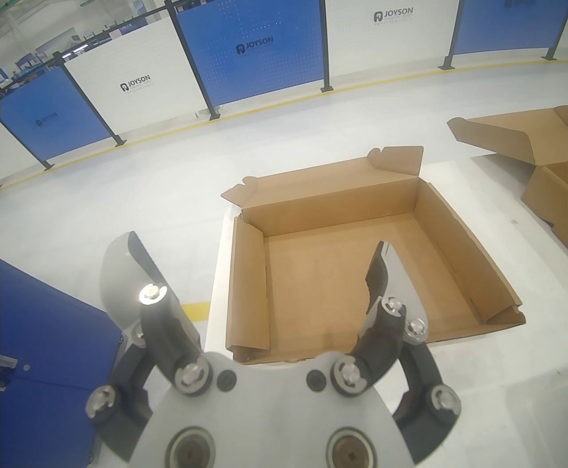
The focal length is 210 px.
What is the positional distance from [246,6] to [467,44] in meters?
2.395

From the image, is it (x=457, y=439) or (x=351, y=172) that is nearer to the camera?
(x=457, y=439)

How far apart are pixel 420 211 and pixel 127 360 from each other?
424 millimetres

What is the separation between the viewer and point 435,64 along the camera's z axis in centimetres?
228.8

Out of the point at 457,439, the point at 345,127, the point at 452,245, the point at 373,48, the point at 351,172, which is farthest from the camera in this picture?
the point at 373,48

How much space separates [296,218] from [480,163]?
1.364ft

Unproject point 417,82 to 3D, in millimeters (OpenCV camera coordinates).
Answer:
(1567, -1673, 2208)

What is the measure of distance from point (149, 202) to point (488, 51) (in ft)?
13.080

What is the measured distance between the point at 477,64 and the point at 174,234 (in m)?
3.778

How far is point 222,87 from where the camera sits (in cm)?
243.6

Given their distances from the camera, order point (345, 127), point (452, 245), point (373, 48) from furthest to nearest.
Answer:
point (373, 48) → point (345, 127) → point (452, 245)

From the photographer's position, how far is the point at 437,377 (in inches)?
2.63

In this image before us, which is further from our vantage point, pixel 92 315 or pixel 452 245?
pixel 92 315

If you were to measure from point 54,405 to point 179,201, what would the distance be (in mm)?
1418

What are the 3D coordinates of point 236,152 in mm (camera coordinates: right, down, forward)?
(-373, -796, 2058)

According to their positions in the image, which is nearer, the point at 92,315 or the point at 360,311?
the point at 360,311

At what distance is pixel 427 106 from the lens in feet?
6.137

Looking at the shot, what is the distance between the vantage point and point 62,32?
1.904 metres

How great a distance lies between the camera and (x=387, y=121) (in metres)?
1.854

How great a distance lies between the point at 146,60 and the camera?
2128 millimetres

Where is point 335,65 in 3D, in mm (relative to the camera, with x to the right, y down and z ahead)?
(688, -1909, 2315)

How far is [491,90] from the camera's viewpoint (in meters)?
1.846

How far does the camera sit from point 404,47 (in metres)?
2.164
